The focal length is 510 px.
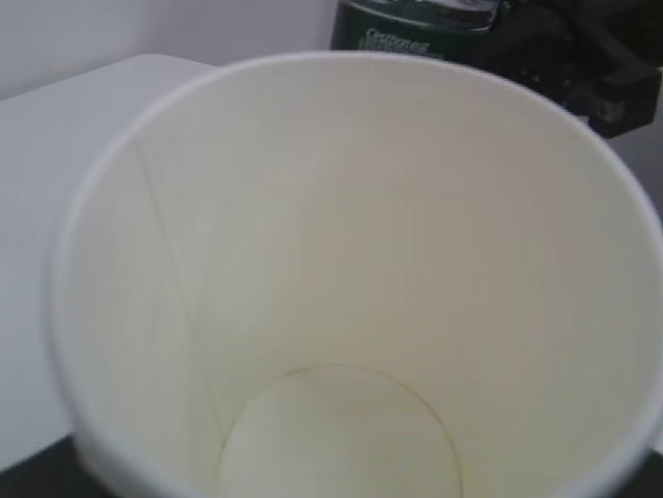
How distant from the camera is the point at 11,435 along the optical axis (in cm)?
20.9

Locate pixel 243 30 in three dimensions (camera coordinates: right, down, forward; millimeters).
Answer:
(-144, -331, 843)

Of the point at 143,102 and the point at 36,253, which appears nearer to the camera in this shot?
the point at 36,253

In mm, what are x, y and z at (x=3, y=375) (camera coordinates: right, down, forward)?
(-149, 65, 233)

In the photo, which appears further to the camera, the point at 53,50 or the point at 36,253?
the point at 53,50

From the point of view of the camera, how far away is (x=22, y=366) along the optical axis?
0.782 ft

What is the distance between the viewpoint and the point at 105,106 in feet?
1.70

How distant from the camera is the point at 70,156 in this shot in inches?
16.47

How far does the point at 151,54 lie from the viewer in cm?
68.5

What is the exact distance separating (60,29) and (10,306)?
0.40 m

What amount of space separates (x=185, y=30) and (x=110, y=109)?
0.29m

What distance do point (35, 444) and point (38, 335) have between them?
6.5 centimetres

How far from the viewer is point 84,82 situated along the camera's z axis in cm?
56.4

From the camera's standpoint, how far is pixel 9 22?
488mm

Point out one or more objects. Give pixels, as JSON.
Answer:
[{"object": "paper cup", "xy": [343, 311]}]

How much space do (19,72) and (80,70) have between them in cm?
8.6

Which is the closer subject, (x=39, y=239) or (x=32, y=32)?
(x=39, y=239)

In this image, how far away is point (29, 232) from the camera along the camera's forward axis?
12.76 inches
